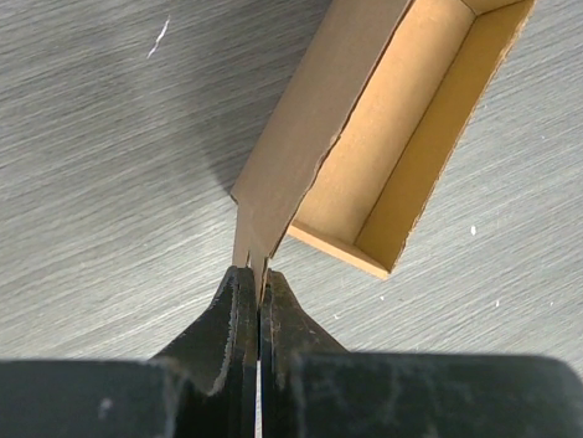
Q1. Suppose you drive the end effector forward by 10 cm. Would you still come up short of the box at [403, 128]? True or false?
A1. True.

Q2. Must the jaws be moved left so they line up with the box at [403, 128]? True or false?
A2. False.

